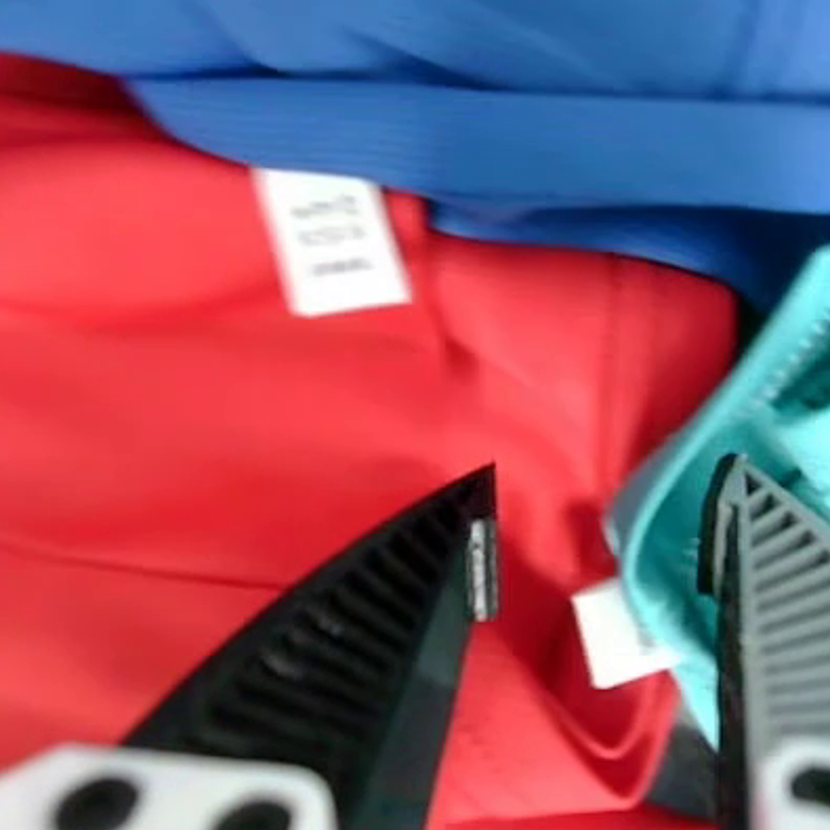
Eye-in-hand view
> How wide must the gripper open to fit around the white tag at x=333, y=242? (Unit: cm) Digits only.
1.4
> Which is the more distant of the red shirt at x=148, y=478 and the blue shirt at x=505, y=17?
red shirt
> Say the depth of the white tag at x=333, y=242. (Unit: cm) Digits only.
10.8
